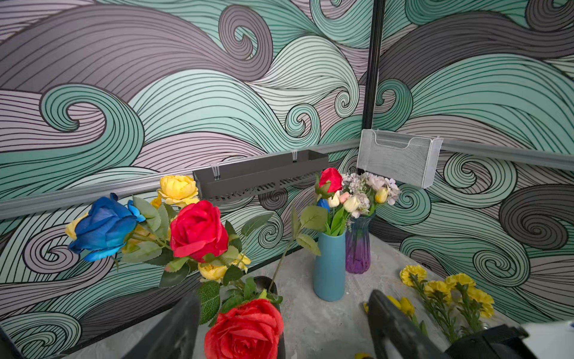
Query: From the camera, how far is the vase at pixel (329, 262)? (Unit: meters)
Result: I'd estimate 0.578 m.
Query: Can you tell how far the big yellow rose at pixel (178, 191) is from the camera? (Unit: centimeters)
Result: Somewhere near 29.7 cm.
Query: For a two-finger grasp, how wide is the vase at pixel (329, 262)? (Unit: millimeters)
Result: About 88 mm, judging by the image.
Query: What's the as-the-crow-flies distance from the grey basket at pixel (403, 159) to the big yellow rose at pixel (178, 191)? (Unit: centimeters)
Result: Somewhere around 70.7 cm.
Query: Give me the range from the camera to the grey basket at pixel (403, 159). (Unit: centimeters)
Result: Depth: 70.0 cm.
